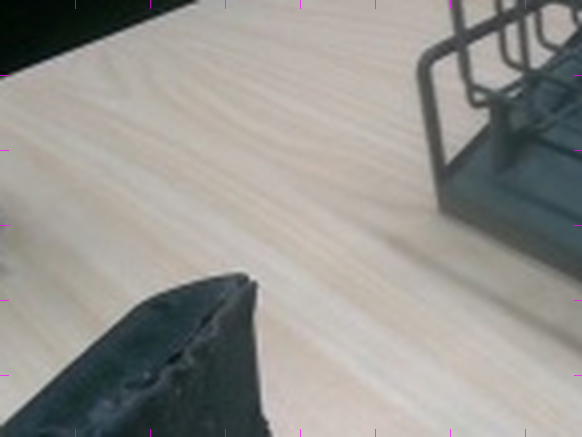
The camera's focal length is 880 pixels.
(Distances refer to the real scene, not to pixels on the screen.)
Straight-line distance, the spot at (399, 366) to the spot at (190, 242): 11 centimeters.
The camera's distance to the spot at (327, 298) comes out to 30 centimeters.
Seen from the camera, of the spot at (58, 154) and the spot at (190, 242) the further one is the spot at (58, 154).
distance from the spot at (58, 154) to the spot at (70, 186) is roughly 3 centimeters
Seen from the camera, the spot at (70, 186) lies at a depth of 40 centimeters.
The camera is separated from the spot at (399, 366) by 26 centimeters.
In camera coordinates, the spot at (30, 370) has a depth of 31 centimeters.
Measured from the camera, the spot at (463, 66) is 29 centimeters away.
